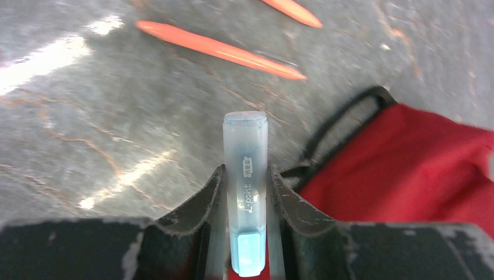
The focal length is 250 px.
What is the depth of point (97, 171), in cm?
18.7
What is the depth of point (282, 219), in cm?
7.5
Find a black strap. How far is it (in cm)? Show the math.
Location: (306, 170)
Edges: (288, 177), (385, 89)
Apparent size = sqrt((385 - 288)^2 + (177 - 89)^2) = 131 px
True size ≈ 15.4 cm
Depth = focal length * true size / apparent size = 250 * 15.4 / 131 = 29.4 cm
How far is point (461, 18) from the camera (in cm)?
32.0
